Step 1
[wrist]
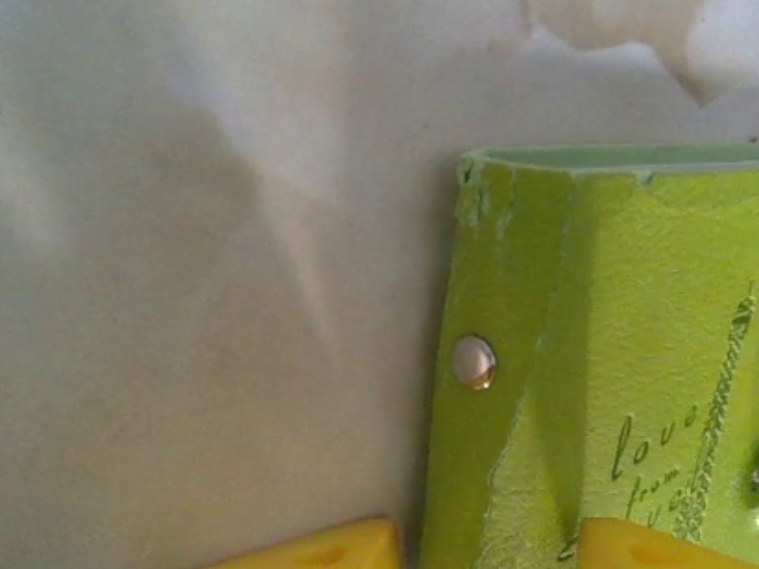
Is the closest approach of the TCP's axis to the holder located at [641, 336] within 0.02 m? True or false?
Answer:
false
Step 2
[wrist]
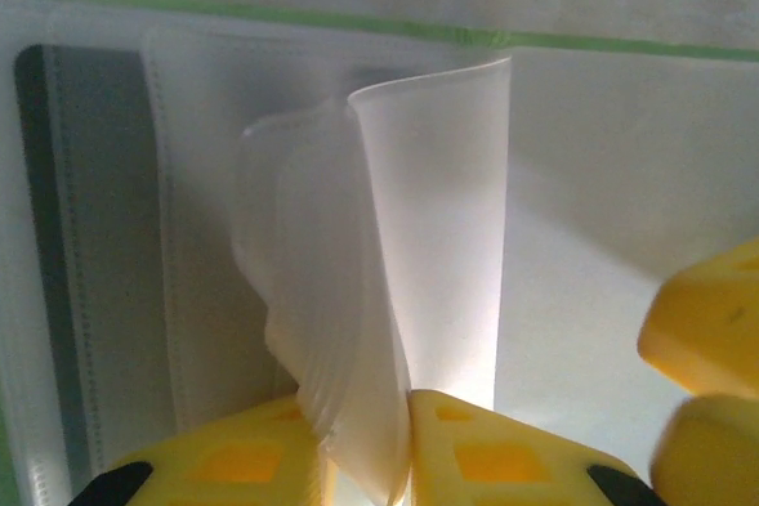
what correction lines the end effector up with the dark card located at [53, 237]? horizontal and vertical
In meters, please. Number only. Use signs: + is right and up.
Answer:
(-0.045, 0.040)
